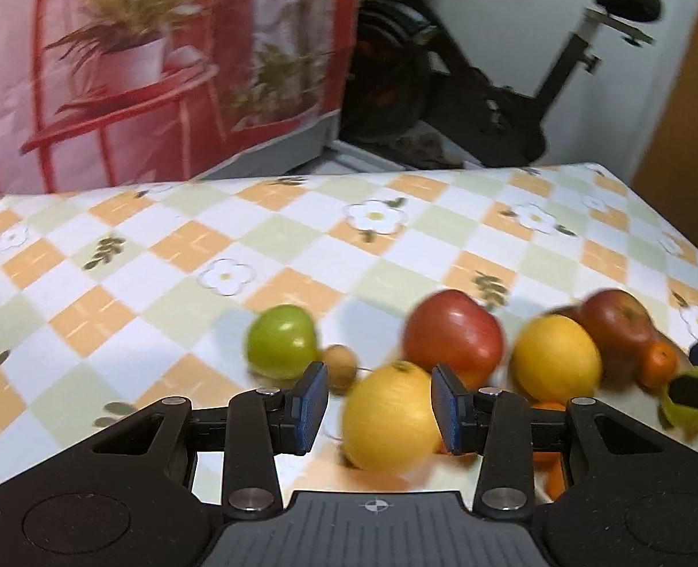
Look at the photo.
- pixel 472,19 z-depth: 121.3 cm
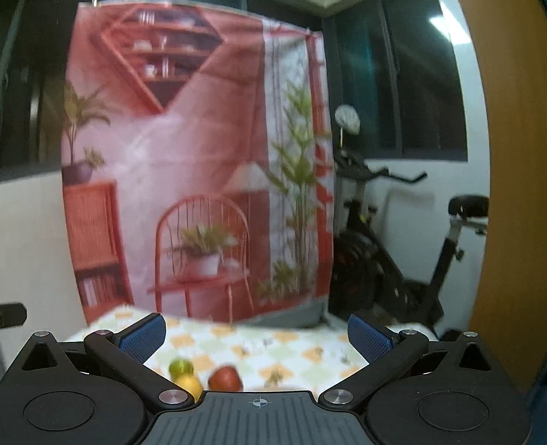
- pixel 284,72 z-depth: 122.3 cm
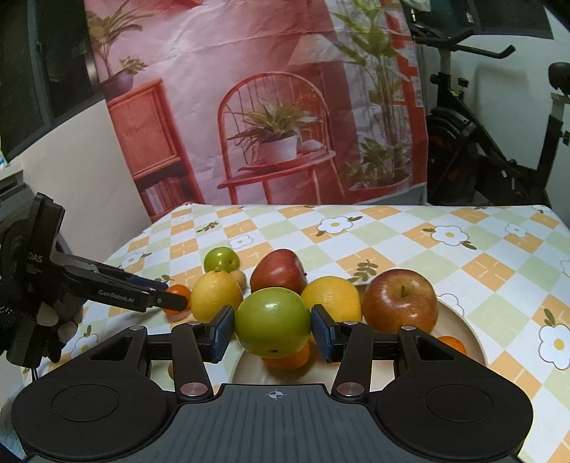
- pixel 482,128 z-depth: 76.5 cm
